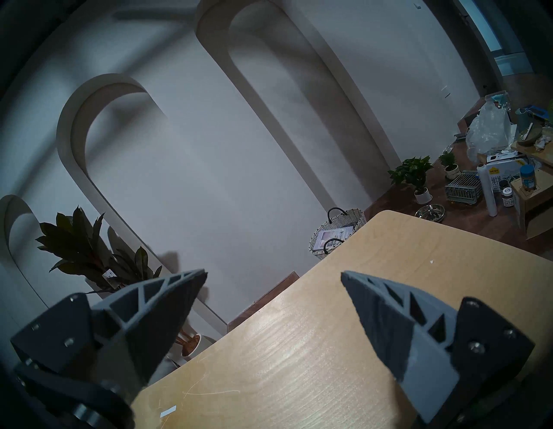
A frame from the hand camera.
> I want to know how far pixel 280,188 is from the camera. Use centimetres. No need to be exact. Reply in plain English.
The z-distance from the camera to pixel 280,188 is 156cm.
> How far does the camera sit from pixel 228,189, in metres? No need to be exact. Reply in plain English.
Relative to the camera, pixel 228,189 sits at a depth of 1.49m.
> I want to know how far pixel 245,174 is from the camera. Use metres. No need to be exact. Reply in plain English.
Relative to the camera, pixel 245,174 sits at a depth of 1.49m.
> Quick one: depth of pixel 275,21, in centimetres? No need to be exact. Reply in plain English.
Looking through the camera, pixel 275,21 is about 152cm away.
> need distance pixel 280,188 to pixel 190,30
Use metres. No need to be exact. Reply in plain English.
Going straight from pixel 280,188 to pixel 190,30 covers 1.30m.
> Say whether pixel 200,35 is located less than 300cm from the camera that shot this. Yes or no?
yes
